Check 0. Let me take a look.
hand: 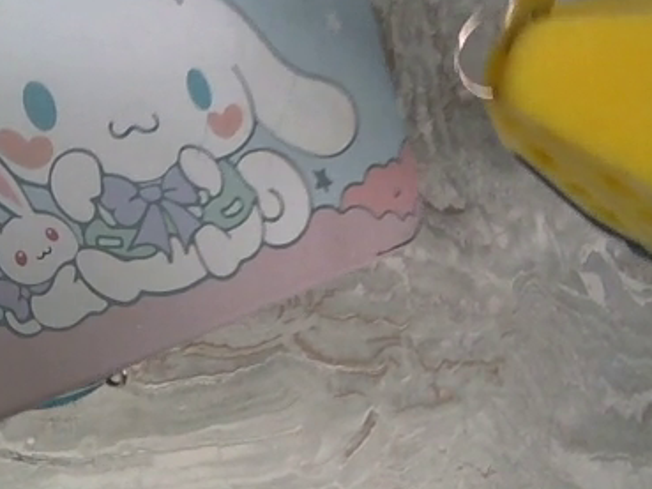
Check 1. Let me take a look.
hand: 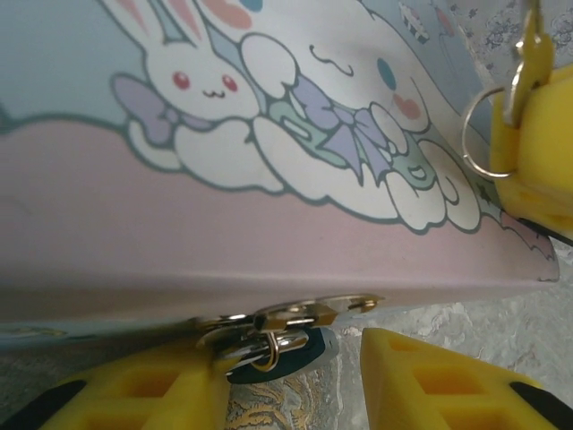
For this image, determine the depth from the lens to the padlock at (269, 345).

7.1 cm

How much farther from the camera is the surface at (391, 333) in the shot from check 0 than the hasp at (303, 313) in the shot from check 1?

22.3 cm

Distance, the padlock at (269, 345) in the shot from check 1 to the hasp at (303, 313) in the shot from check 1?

1.0 cm

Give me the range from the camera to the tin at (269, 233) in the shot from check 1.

4.7 cm

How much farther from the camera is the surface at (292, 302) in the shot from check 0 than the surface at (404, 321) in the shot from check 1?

8.3 cm

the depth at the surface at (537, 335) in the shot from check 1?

25.6 cm

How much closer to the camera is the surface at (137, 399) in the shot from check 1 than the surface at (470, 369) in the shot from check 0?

27.1 cm

